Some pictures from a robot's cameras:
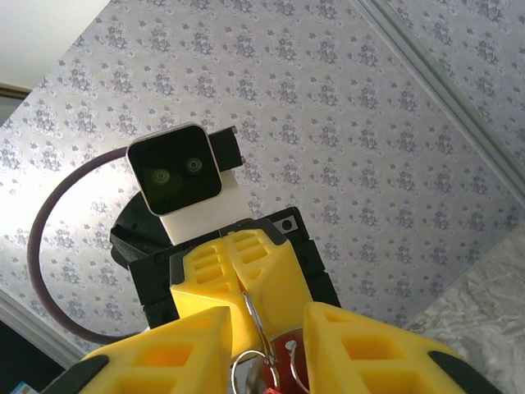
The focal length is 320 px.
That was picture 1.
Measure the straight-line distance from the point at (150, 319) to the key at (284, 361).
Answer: My estimate is 8.2 cm.
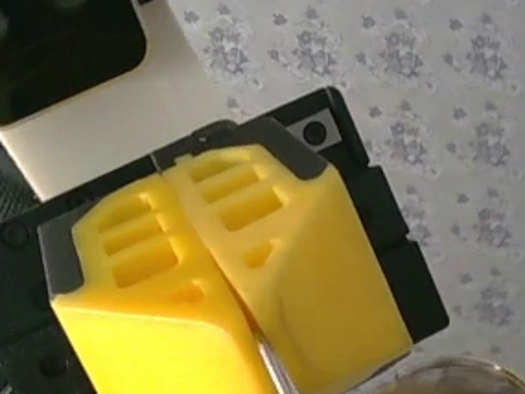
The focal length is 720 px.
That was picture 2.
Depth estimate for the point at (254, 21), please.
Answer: It's about 72.7 cm away.
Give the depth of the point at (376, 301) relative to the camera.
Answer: I'd estimate 11.2 cm.
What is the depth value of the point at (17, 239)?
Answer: About 16.0 cm.
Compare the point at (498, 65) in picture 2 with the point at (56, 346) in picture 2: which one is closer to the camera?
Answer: The point at (56, 346) in picture 2, by the look of it.
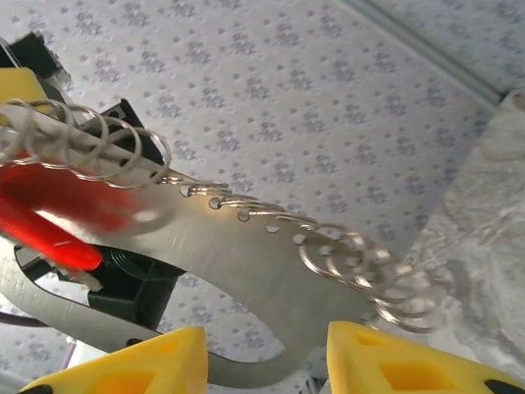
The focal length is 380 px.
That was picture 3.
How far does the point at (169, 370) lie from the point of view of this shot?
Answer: The point at (169, 370) sits about 6.9 cm away.
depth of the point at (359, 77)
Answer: Roughly 76.2 cm from the viewpoint.
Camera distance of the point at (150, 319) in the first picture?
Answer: It's 16.8 cm away.
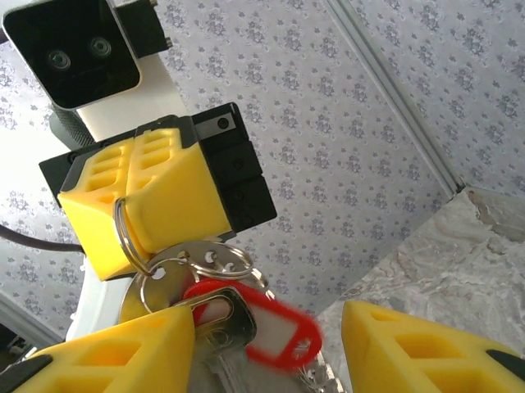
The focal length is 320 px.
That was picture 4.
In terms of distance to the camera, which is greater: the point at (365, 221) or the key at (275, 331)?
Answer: That's the point at (365, 221).
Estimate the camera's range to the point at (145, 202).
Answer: I'd say 9.1 cm.
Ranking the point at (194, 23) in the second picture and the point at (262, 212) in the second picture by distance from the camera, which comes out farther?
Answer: Probably the point at (194, 23) in the second picture.
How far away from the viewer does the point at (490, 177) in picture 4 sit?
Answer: The depth is 73.3 cm.
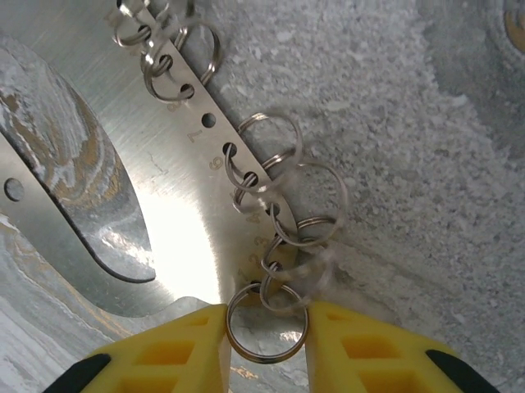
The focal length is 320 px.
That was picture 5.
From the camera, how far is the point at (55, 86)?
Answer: 9.9 cm from the camera.
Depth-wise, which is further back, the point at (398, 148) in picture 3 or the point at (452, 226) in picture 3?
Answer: Probably the point at (398, 148) in picture 3.
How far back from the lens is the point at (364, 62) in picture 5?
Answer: It's roughly 8.1 cm from the lens.
